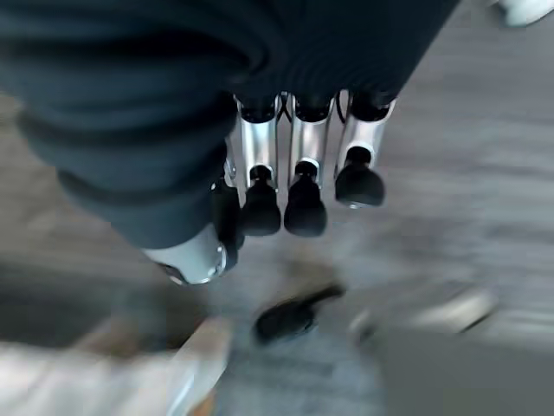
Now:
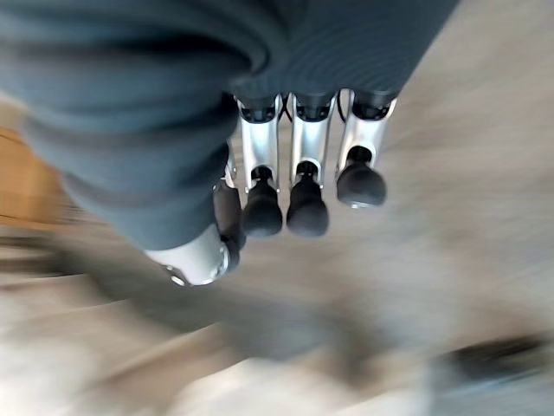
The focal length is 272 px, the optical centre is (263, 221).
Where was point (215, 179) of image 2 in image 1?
on the gripper
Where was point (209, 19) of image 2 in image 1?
on the gripper
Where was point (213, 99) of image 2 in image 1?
on the gripper
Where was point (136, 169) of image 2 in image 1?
on the gripper
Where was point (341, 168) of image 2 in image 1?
on the gripper
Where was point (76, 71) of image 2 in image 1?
on the gripper
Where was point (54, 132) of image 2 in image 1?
on the gripper
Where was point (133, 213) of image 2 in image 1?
on the gripper
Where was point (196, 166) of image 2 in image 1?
on the gripper
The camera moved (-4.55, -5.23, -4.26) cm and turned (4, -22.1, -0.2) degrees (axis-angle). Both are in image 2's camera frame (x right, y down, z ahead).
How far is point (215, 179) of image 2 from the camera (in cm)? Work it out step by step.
Same point in image 1: it moves with the camera, so can't triangulate
Depth ≈ 7.2 cm
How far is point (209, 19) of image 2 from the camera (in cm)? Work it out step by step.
Same point in image 1: it moves with the camera, so can't triangulate
Depth ≈ 4.7 cm
